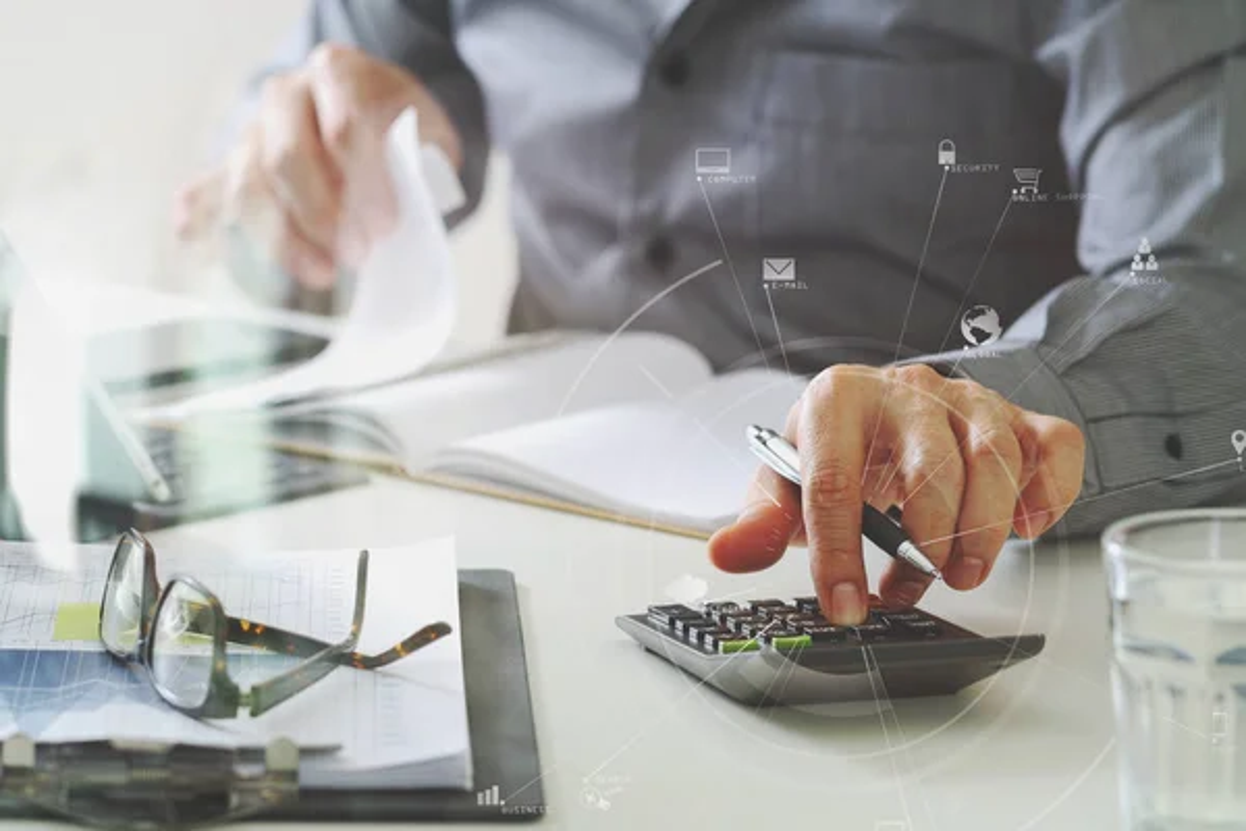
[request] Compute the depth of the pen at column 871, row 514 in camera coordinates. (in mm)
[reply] 1010 mm
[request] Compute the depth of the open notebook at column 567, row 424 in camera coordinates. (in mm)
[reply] 1212 mm
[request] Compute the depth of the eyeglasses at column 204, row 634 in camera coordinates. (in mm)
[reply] 996 mm
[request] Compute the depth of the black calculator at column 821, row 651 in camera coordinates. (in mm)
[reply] 969 mm
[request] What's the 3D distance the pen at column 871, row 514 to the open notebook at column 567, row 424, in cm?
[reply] 24.6 cm
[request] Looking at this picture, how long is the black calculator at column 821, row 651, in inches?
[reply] 6.9 in
